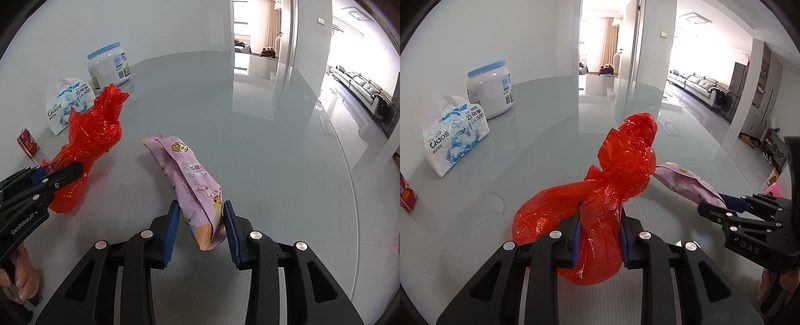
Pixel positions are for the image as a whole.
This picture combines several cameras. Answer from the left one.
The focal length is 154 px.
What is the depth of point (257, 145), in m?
0.191
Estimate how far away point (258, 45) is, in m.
3.444
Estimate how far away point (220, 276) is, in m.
0.104
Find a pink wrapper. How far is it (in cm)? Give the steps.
Location: (192, 185)
Endpoints: (176, 195), (211, 176)
Apparent size = sqrt((211 - 176)^2 + (195 - 176)^2) = 40 px
Real size ≈ 3.3 cm
Distance = focal length * real size / apparent size = 154 * 3.3 / 40 = 12.7 cm
